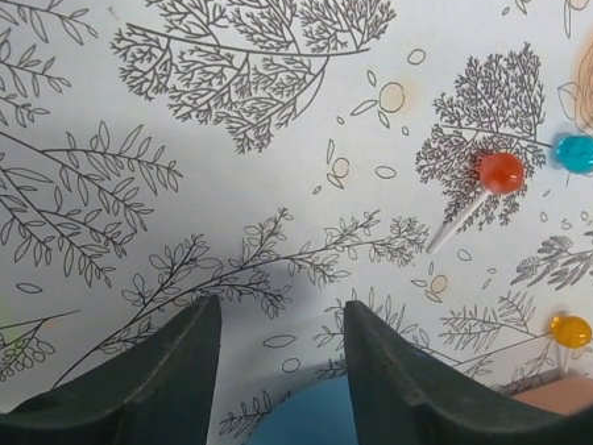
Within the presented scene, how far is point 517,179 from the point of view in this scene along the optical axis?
0.560 feet

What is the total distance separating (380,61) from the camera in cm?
15.0

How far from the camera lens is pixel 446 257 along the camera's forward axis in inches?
7.33

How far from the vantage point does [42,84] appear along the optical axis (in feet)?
0.376

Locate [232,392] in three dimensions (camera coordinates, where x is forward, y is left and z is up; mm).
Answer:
(163, 21, -55)

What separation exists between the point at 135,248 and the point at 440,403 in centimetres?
9.0

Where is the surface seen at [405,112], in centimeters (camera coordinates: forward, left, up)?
(16.0, -3.3, 3.3)

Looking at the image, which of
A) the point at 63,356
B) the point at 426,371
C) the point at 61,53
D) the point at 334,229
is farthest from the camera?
the point at 334,229

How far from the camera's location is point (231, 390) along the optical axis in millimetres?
162

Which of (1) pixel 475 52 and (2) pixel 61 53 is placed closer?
(2) pixel 61 53

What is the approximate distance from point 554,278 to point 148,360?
0.606ft

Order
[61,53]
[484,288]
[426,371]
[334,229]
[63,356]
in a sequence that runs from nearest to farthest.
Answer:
[426,371] < [61,53] < [63,356] < [334,229] < [484,288]

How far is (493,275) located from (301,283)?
85 mm

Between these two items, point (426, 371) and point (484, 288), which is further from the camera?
point (484, 288)

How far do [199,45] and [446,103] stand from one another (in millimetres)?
80

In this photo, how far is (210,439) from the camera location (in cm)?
16.4

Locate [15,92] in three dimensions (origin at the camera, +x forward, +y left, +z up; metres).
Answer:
(0.113, 0.062, 0.028)

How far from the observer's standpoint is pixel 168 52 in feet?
0.407

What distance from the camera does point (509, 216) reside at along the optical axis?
194 mm

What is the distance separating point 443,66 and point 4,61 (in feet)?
0.391

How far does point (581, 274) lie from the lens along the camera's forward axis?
22.6cm

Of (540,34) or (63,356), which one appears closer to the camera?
(63,356)

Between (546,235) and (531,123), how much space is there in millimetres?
49
